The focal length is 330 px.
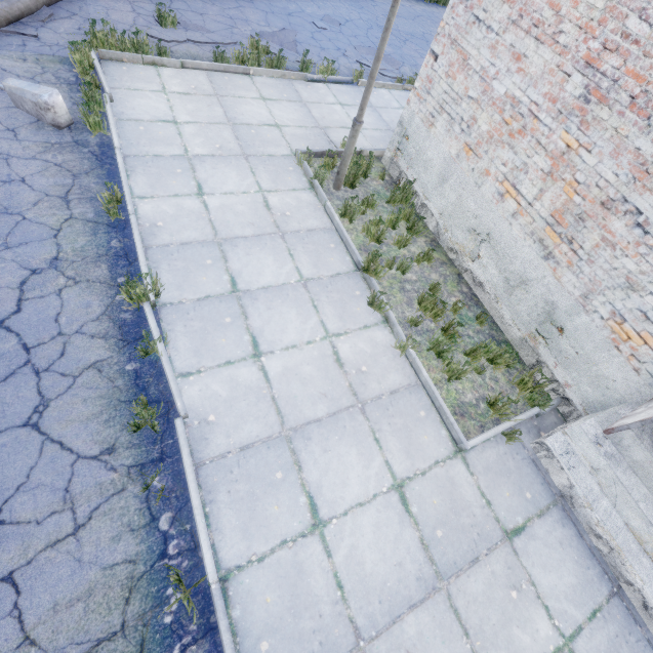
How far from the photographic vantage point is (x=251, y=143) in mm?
6371

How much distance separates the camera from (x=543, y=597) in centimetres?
356

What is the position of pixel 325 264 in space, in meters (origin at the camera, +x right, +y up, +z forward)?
(-0.02, 0.98, 5.23)

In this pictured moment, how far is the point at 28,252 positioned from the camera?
403 cm

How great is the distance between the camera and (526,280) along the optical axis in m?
4.96

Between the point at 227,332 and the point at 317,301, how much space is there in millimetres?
1366

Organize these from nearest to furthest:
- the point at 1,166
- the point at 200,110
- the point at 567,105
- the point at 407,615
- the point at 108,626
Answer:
the point at 108,626 → the point at 407,615 → the point at 567,105 → the point at 1,166 → the point at 200,110

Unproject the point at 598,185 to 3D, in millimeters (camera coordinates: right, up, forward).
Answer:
(3260, 1699, 3933)

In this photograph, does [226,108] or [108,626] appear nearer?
[108,626]

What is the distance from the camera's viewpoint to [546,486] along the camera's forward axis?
167 inches

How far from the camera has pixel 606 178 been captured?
3.85m

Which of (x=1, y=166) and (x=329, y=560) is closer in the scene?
(x=329, y=560)

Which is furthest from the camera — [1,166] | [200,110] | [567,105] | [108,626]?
[200,110]

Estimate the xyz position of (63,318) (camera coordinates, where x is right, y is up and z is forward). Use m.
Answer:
(-3.01, 0.09, 3.74)

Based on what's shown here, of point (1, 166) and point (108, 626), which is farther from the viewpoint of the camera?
point (1, 166)

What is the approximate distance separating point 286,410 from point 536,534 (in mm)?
3313

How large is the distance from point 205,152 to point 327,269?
318 centimetres

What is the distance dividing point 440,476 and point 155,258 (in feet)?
15.2

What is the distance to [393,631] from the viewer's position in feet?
10.1

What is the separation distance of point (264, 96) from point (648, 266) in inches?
302

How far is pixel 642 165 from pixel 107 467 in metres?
6.35

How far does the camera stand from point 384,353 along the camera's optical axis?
4660 mm

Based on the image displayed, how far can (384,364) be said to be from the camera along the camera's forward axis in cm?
456
